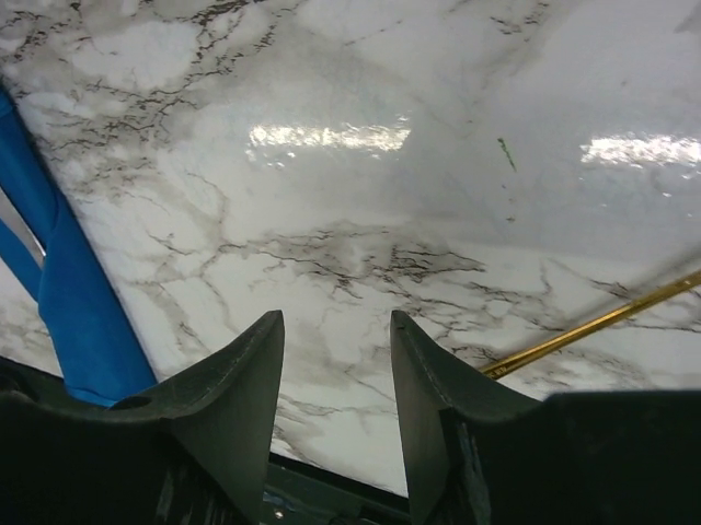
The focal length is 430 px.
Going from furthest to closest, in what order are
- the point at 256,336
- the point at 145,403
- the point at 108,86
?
the point at 108,86 → the point at 256,336 → the point at 145,403

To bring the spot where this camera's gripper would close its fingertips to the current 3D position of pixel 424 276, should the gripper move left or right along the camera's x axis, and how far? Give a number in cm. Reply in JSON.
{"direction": "right", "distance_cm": 3.7}

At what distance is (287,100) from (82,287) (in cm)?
20.5

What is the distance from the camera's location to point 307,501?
1.228 feet

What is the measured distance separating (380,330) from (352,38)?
0.437 feet

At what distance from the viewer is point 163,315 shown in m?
0.290

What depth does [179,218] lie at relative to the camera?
8.99 inches

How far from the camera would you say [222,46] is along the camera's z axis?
0.537 feet

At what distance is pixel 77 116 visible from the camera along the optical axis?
0.214 metres

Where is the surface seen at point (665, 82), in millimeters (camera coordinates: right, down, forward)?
(88, -51, 119)

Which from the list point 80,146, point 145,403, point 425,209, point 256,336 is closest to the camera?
point 145,403

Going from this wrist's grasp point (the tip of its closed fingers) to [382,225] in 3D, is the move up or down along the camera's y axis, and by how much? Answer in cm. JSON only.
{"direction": "up", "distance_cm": 3.6}

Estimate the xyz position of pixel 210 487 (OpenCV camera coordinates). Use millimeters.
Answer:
(-25, 39, 75)

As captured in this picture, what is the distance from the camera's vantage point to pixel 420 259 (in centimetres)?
18.5

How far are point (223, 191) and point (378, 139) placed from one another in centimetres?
8.5

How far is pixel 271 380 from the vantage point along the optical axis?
125 mm

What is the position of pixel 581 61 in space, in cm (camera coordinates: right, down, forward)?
(6.6, -5.9, 12.4)

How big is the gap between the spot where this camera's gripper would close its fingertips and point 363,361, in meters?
0.095

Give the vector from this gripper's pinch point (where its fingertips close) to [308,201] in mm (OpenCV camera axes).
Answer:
(-14, -47, 41)

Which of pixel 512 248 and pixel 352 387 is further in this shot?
pixel 352 387

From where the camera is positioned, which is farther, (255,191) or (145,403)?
(255,191)

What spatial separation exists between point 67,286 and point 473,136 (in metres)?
0.269

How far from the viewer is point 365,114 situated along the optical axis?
15.8 cm

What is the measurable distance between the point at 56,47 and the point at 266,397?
0.630 ft

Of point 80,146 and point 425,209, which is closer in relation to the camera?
point 425,209

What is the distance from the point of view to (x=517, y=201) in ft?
0.507

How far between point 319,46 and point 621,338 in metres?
0.160
